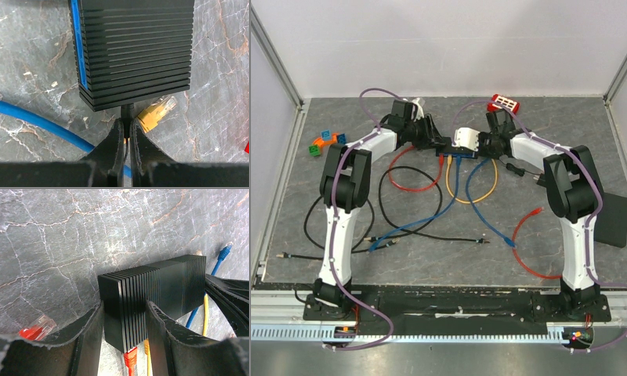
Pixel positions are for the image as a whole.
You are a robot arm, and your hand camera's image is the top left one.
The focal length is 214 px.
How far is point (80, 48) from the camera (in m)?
0.108
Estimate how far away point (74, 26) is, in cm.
10.6
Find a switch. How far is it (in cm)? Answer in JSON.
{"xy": [136, 38], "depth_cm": 11.0}
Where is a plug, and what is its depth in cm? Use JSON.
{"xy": [127, 110], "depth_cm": 13.2}
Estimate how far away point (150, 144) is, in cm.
9.7
